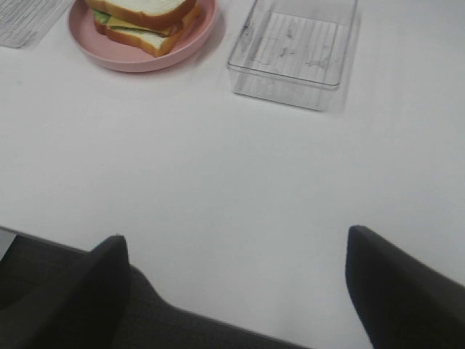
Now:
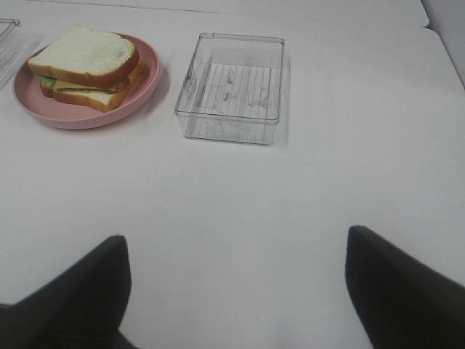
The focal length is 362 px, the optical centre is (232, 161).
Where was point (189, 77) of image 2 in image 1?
[247, 27]
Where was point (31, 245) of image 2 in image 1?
[74, 184]
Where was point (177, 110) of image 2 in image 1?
[229, 63]
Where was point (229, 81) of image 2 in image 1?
[289, 35]
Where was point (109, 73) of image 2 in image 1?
[163, 14]
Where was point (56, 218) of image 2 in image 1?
[99, 160]
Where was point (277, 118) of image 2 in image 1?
[337, 84]
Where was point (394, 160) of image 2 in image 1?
[463, 146]
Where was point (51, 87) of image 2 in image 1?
[105, 24]
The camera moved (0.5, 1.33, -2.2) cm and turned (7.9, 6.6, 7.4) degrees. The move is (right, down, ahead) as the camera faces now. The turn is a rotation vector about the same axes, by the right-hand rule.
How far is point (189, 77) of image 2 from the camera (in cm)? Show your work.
Same point in image 1: (247, 27)
Lens distortion: small
With the camera's turn undone = (247, 27) rotated by (-7.9, -6.6, -7.4) degrees = (192, 83)
Disparity in y = 83 − 77 = 6 px, too small to triangulate
Depth ≈ 51.7 cm
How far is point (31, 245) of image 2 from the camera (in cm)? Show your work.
Same point in image 1: (74, 184)
Lens distortion: small
With the camera's turn undone = (74, 184) rotated by (-7.9, -6.6, -7.4) degrees = (25, 263)
Disparity in y = 263 − 245 = 18 px
Pixels from centre = 263 − 161 = 102 px
Depth = (focal length × move down − pixels from centre × move ahead) ÷ disparity = (362 × 1.33 − 102 × (-2.2)) ÷ 18 = (481.46 − (-224.4)) ÷ 18 = 705.86 ÷ 18 = 39.2 cm
